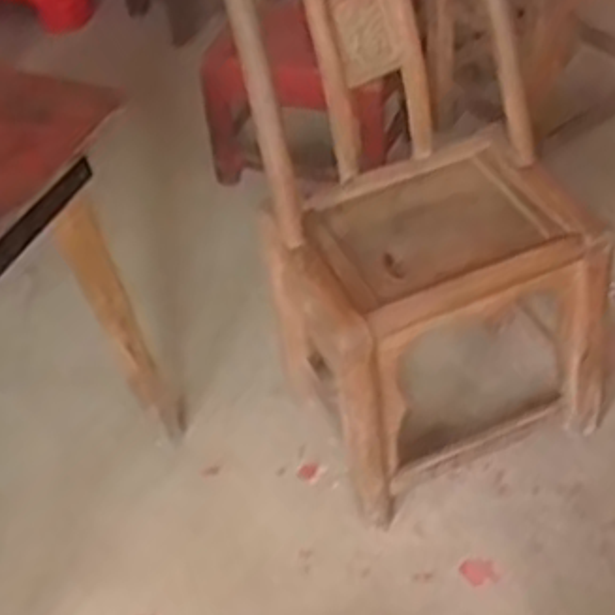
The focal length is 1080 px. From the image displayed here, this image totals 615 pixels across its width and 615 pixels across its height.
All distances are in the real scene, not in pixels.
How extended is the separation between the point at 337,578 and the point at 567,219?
626mm

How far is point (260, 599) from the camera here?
5.251 feet

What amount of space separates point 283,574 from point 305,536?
0.066m

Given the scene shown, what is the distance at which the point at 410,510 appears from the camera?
64.46 inches

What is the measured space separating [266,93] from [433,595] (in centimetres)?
75.5

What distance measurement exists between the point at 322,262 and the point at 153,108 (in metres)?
1.250

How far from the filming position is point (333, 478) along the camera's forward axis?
1685 millimetres

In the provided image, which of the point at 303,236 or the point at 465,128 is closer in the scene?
the point at 303,236

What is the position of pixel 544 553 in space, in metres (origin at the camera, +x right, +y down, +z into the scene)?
(0.350, 0.364, 1.582)

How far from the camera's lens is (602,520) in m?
1.597

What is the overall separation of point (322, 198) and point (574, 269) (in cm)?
37.3

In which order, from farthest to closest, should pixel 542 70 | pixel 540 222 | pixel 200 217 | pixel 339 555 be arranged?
pixel 200 217 → pixel 542 70 → pixel 339 555 → pixel 540 222

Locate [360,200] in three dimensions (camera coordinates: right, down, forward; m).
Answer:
(0.076, -0.154, 1.539)

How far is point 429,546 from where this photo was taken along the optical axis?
1.605m

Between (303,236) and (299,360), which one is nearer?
(303,236)

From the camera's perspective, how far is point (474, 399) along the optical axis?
1.834 meters

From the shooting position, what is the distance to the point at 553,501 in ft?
5.294

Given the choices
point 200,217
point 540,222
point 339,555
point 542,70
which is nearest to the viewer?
point 540,222

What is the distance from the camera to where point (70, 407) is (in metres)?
1.866

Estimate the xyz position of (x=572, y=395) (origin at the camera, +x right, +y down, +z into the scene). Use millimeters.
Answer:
(412, 137, 1654)

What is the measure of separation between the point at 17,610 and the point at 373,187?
81.4 centimetres

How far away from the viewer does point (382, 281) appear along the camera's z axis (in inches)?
55.56
